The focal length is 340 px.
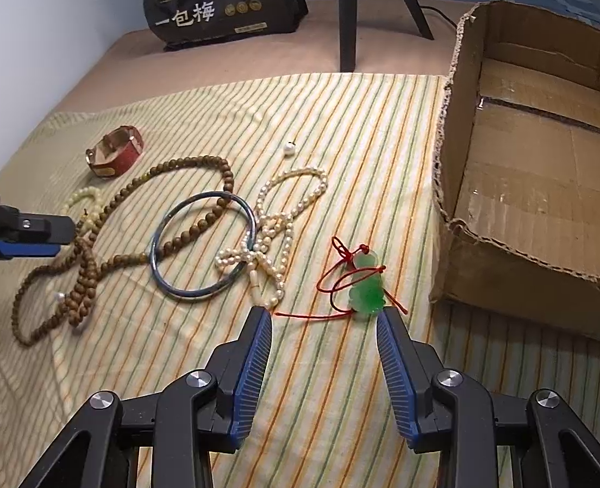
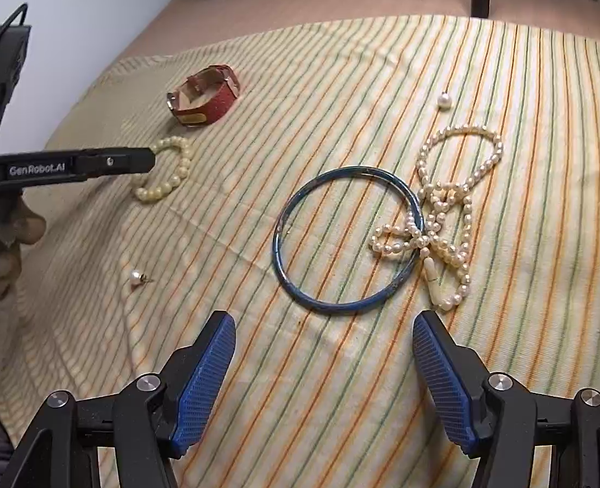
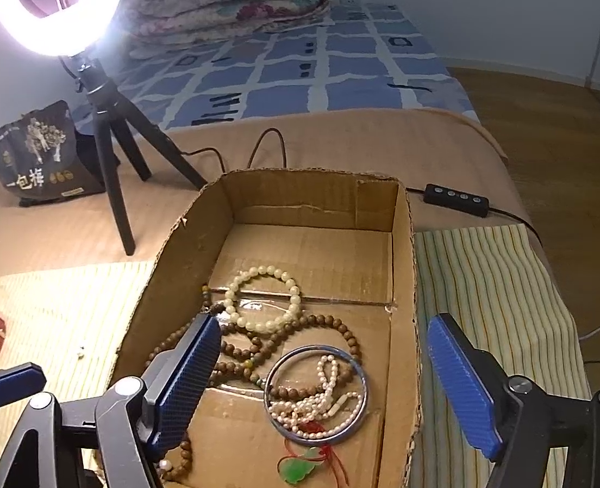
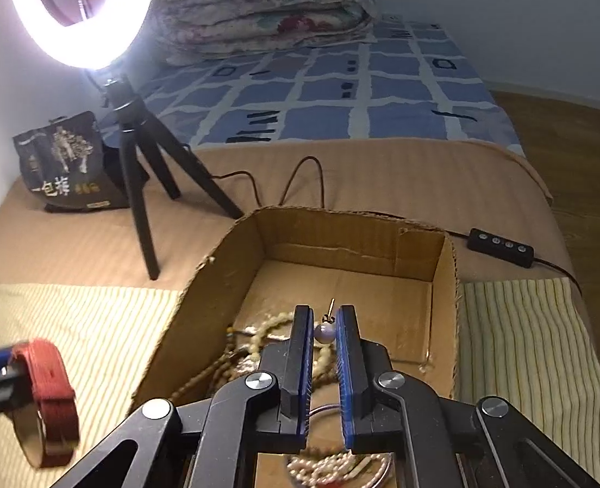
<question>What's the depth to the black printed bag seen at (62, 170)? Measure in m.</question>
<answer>0.397</answer>
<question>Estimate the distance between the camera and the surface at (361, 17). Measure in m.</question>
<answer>0.784</answer>
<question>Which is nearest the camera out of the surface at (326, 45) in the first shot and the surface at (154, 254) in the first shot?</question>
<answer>surface at (154, 254) in the first shot</answer>
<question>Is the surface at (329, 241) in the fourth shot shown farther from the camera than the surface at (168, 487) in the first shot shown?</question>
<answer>yes</answer>
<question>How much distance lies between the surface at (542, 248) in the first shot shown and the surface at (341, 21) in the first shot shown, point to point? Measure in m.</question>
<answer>0.261</answer>
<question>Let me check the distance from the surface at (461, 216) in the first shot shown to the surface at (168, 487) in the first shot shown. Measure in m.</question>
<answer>0.165</answer>
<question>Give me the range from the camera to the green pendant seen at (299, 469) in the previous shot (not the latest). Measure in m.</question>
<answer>0.174</answer>
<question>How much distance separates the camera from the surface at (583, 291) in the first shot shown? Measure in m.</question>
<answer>0.073</answer>
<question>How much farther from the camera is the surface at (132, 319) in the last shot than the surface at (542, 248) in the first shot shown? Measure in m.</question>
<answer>0.158</answer>
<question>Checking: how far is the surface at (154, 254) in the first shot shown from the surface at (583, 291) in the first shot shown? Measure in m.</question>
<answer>0.214</answer>
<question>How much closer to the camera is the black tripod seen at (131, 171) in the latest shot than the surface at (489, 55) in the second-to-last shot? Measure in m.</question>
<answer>0.926</answer>
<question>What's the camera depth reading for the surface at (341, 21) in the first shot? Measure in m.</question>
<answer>0.262</answer>
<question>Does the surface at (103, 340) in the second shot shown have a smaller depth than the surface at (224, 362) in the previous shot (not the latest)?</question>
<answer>yes</answer>
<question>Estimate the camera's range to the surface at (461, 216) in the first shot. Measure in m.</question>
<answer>0.157</answer>
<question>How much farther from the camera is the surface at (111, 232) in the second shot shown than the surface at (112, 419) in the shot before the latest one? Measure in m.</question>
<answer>0.159</answer>
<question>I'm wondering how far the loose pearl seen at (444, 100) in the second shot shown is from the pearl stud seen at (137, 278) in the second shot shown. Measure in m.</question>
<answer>0.206</answer>
